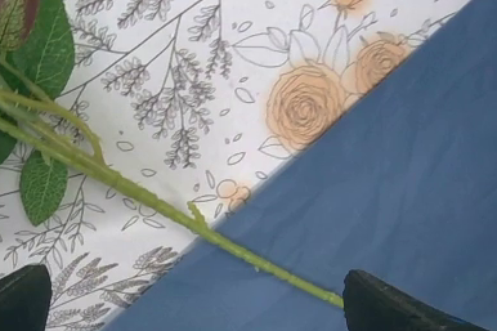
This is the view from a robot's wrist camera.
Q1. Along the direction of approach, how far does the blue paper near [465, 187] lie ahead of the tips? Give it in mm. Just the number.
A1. 100

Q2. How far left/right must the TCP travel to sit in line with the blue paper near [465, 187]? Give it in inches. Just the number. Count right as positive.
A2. 5.5

